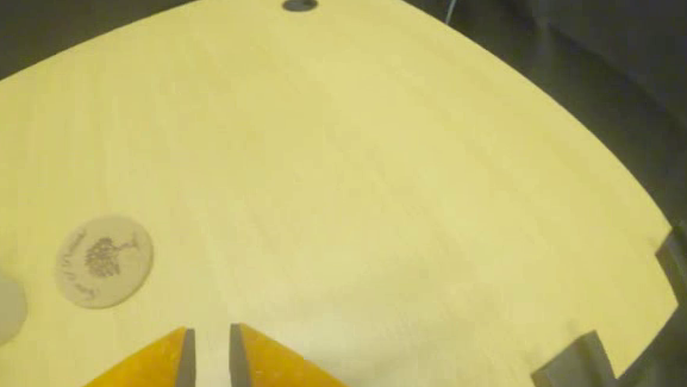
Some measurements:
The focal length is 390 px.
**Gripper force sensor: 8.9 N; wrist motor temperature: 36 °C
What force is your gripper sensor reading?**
8.9 N

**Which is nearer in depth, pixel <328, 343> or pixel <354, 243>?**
It's pixel <328, 343>.

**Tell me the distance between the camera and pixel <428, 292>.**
The depth is 0.252 m.

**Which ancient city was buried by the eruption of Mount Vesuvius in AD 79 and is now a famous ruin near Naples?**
Pompeii

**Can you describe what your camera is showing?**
I see a pale yellow tabletop with a printed disc on it, dark surroundings behind, and my orange gripper fingers at the bottom edge.

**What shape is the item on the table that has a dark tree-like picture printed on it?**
It is round.

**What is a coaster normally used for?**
It is put under a drink to protect the surface of a table.

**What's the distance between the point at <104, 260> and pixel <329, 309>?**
About 0.174 m.

